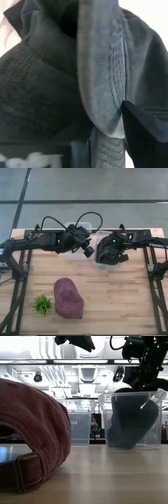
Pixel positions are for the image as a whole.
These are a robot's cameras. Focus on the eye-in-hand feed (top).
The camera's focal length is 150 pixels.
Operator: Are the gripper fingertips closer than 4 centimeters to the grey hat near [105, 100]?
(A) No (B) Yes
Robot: B
